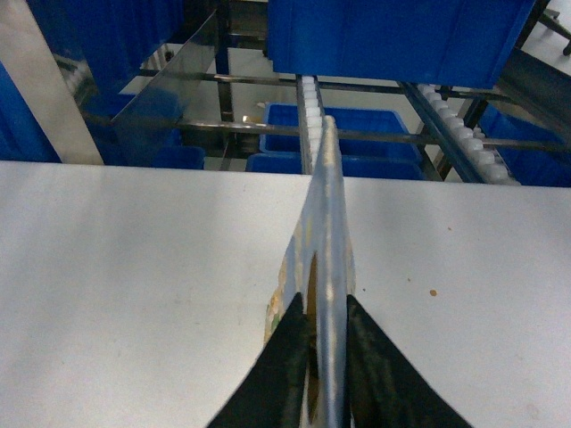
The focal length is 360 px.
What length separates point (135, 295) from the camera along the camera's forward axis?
23.7cm

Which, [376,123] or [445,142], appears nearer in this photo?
[445,142]

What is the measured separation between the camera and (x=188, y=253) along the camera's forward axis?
10.24 inches

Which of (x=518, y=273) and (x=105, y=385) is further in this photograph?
(x=518, y=273)

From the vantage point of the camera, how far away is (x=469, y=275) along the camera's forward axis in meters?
0.264

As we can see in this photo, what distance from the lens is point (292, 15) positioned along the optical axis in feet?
1.929

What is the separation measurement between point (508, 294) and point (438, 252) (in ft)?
0.179

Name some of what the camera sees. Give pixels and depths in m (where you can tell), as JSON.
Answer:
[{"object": "roller tracks", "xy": [308, 99], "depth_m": 0.572}, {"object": "tabletop", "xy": [135, 268], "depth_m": 0.250}, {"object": "thin folded bag", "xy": [327, 201]}]

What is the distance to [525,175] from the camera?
101.0 cm

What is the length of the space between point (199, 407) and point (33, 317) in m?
0.123

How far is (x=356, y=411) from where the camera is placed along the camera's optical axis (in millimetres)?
79

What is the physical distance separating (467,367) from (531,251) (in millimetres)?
120

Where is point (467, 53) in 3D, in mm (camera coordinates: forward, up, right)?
(638, 305, 311)

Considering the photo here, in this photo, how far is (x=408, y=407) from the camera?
0.205 ft

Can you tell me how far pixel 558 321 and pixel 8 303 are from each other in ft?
1.204

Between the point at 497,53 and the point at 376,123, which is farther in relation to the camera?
the point at 376,123

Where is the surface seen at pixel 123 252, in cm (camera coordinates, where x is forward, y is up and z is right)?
(25.7, -2.2, -12.3)

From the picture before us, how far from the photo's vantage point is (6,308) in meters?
0.227
